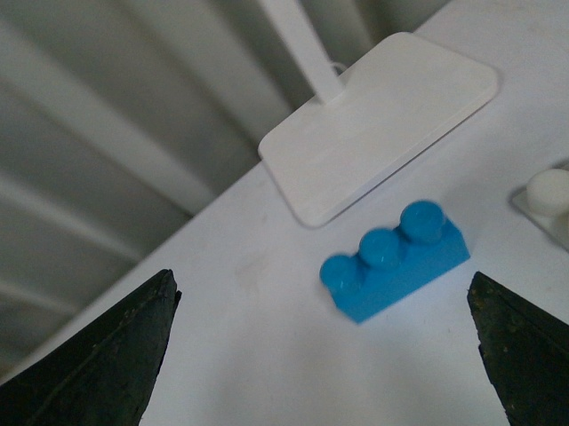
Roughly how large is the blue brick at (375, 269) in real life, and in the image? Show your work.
Actual span ≈ 9.5 cm
Edge pixels: (332, 296), (452, 223)
Span in the image = √((452 − 332)² + (296 − 223)²) = 140 px
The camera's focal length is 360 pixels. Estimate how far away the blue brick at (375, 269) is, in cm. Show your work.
Depth = focal length × actual span / span in the image = 360 × 9.5 / 140 = 24.4 cm
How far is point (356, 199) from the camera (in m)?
0.329
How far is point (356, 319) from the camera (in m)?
0.264
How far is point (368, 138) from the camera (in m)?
0.348
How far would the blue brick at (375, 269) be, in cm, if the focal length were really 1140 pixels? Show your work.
Depth = focal length × actual span / span in the image = 1140 × 9.5 / 140 = 77.4 cm
